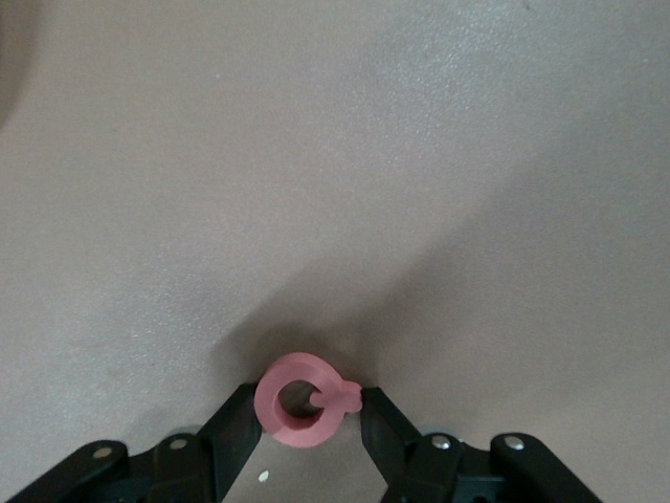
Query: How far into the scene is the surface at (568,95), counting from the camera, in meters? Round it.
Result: 0.14 meters
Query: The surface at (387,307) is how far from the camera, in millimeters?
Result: 149 millimeters
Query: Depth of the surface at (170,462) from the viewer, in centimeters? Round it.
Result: 10 centimeters
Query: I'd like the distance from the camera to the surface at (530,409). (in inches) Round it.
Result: 6 inches
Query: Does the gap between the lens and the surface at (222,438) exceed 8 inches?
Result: No
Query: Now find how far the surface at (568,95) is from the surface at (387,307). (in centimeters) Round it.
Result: 10 centimeters
